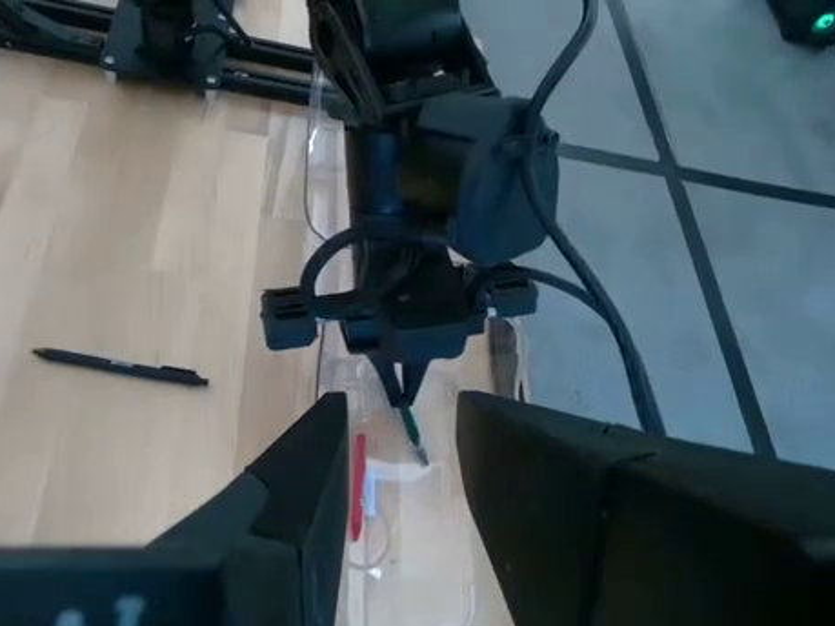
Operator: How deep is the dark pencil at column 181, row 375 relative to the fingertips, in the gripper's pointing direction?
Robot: 36.4 centimetres from the fingertips.
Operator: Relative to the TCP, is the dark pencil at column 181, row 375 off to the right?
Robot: Nope.
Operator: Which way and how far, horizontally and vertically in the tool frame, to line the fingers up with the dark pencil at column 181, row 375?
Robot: Move the gripper 15.0 centimetres to the left and 16.5 centimetres down.
